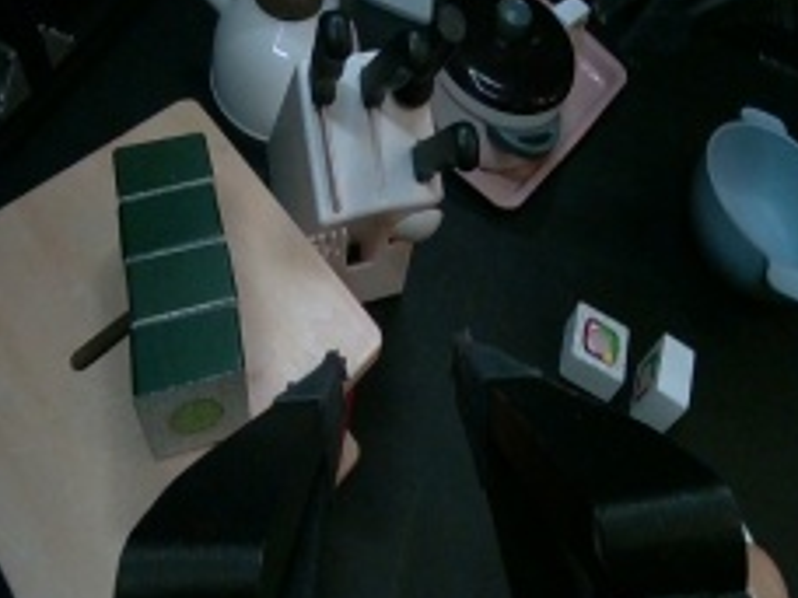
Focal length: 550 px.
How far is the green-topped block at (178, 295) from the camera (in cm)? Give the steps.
Actual span ≈ 4.5 cm
Endpoints: (128, 299), (236, 291)
Span in pixels = √((236 - 128)² + (299 - 291)²) = 108 px
Distance from the camera = focal length · actual span / span in pixels = 550 · 4.5 / 108 = 22.9 cm
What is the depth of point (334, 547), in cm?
33.2
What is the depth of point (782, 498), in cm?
39.1
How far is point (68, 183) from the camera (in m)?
0.298
